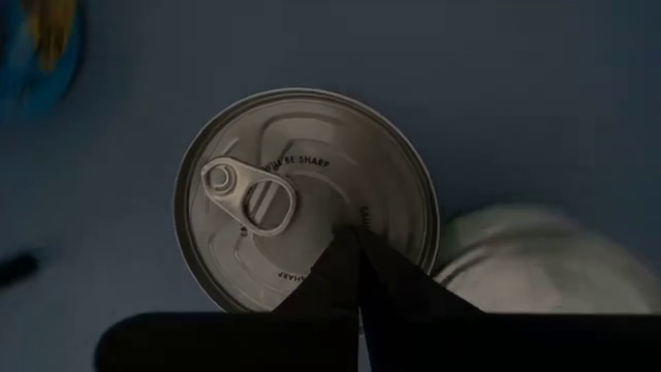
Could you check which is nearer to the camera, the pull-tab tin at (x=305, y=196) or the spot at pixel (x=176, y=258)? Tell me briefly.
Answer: Closer: the pull-tab tin at (x=305, y=196)
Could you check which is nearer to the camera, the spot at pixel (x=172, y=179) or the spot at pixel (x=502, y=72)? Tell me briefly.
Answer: Closer: the spot at pixel (x=502, y=72)
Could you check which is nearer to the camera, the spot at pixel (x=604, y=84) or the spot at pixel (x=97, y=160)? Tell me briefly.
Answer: Closer: the spot at pixel (x=604, y=84)
